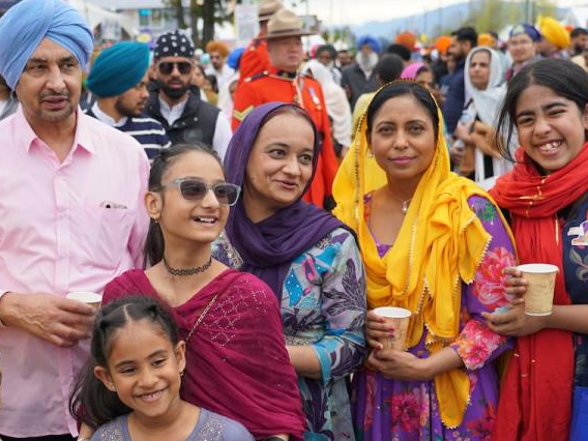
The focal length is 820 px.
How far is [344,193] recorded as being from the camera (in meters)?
3.09

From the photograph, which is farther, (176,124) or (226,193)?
(176,124)

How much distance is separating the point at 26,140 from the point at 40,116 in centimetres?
10

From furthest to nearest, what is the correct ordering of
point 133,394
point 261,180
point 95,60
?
1. point 95,60
2. point 261,180
3. point 133,394

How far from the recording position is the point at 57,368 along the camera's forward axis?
8.53 ft

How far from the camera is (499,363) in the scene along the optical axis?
2858mm

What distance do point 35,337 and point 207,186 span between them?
80 centimetres

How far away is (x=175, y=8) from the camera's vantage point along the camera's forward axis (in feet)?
101

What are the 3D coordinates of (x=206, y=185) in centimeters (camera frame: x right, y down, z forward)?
(-25, -10, 231)

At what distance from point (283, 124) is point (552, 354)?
1139 millimetres

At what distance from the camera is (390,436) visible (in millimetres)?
2711

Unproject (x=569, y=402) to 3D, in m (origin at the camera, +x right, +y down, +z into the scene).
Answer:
(0.87, 0.58, 2.70)

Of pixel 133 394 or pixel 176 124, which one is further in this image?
pixel 176 124

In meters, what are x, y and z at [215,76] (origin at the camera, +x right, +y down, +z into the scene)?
(-1.56, -2.87, 16.33)

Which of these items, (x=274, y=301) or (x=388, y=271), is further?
(x=388, y=271)

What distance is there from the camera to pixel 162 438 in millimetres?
2150

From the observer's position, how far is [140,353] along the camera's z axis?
6.79ft

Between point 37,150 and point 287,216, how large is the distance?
2.77 ft

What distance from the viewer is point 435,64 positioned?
16738 millimetres

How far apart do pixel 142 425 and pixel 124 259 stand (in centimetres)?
70

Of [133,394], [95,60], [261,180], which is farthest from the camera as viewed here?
[95,60]

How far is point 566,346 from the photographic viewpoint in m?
2.72

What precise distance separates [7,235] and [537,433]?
1.80 metres
